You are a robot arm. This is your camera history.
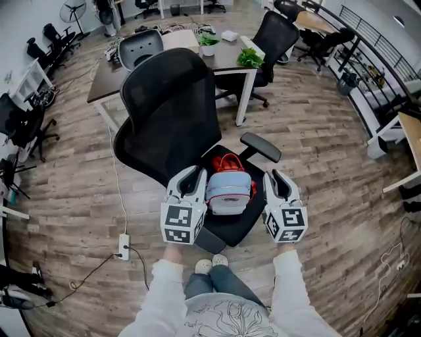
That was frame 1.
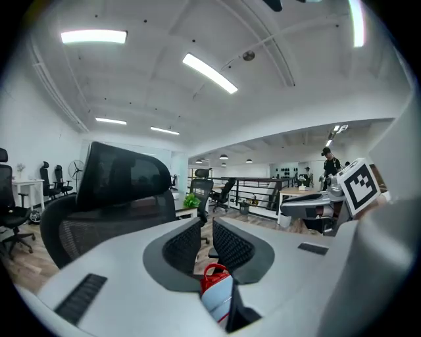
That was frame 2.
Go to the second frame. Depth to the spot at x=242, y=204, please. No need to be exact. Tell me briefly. Maybe 2.7 m.
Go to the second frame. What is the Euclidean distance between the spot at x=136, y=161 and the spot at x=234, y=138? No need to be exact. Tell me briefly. About 3.3 m, straight-line.
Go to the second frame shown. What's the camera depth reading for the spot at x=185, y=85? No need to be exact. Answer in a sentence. The depth is 2.5 m.
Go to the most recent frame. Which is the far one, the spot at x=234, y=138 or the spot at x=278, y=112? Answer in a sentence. The spot at x=234, y=138 is further.
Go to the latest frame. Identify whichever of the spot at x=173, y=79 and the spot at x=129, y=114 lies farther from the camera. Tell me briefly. Probably the spot at x=129, y=114.
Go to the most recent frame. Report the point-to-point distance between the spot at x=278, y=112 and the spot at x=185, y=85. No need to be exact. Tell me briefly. Best guess: 2.8 m.
